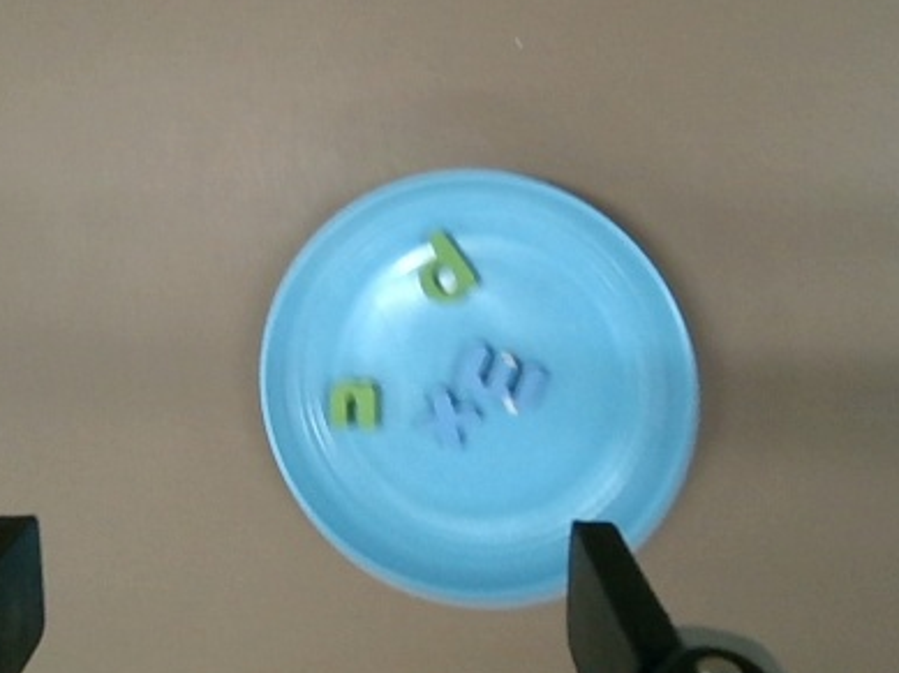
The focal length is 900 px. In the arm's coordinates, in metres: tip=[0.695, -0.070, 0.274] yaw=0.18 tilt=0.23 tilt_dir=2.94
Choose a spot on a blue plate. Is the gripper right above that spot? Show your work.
Blue plate: at (479, 371)
Where the gripper would land: (464, 359)
Gap right in the image ≈ 0.007 m
Gap up in the image ≈ -0.005 m
Image right, in the arm's axes = (cos(yaw), sin(yaw)) = (cos(0.18), sin(0.18)) = (0.984, 0.179)
Image up, in the arm's axes = (-sin(yaw), cos(yaw)) = (-0.179, 0.984)
Move = gap right * image right + gap up * image up = 0.007 * (0.984, 0.179) + (-0.005) * (-0.179, 0.984) = (0.008, -0.004) m
New position = tip + move = (0.695, -0.070) + (0.008, -0.004) = (0.703, -0.074) m
Distance to move = sqrt(0.008^2 + (-0.004)^2) = 0.009 m
Lined up (within 0.02 m)? 0.009 < 0.02, so yes
